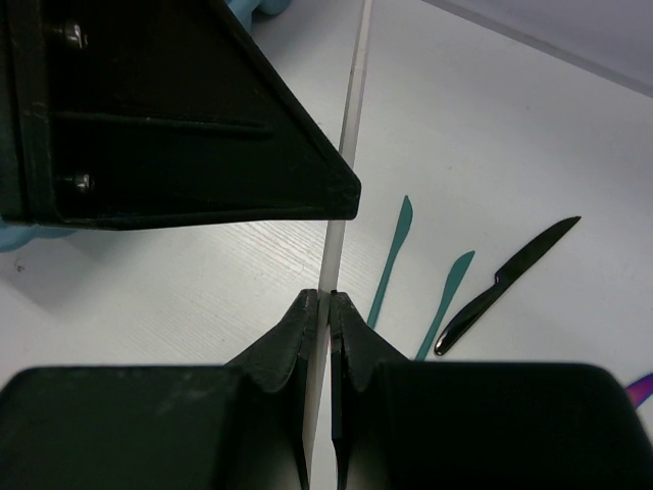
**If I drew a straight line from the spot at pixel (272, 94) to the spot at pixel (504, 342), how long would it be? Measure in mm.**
Approx. 357 mm.

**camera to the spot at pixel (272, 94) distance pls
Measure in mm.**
Approx. 103 mm.

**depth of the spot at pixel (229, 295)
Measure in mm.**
Approx. 400 mm.

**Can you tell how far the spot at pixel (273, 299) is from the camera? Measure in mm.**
Approx. 398 mm.

